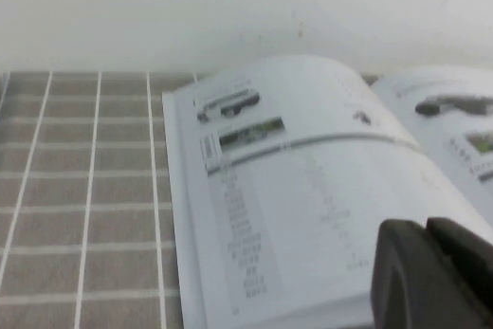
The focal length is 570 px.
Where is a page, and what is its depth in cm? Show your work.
Position in the image: (296, 160)
Endpoints: (192, 220), (432, 164)
Size in the image = √((432 - 192)² + (220 - 164)²) = 246 px
True size ≈ 18.4 cm
Depth = focal length × true size / size in the image = 570 × 18.4 / 246 = 42.6 cm
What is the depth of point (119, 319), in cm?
33.7
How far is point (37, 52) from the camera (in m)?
0.59
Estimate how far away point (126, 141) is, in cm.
49.6
